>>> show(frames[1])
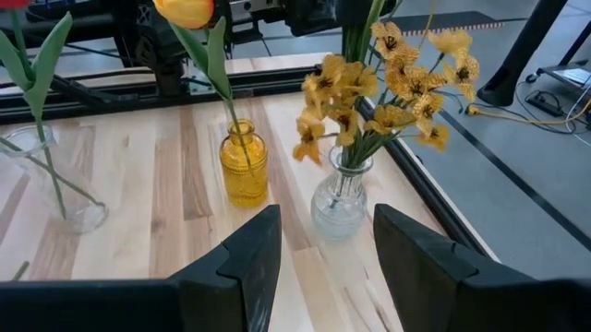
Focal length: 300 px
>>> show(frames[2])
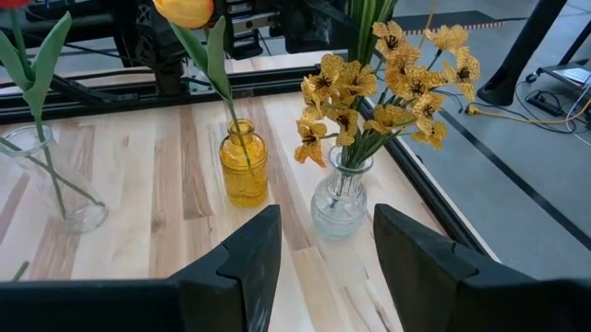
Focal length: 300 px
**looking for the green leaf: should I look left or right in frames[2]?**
left

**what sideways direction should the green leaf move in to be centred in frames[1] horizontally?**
right

